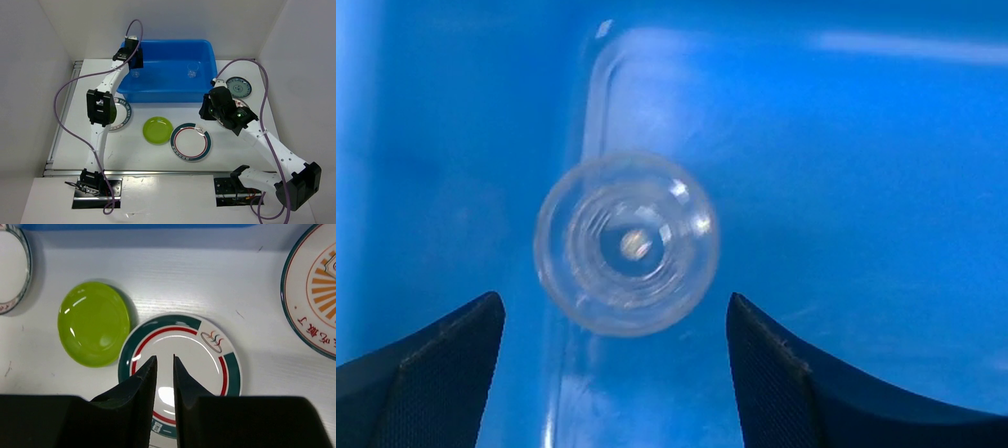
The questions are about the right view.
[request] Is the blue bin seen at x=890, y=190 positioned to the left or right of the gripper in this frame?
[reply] Right.
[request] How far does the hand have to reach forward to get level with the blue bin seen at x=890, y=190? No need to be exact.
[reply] 9 centimetres.
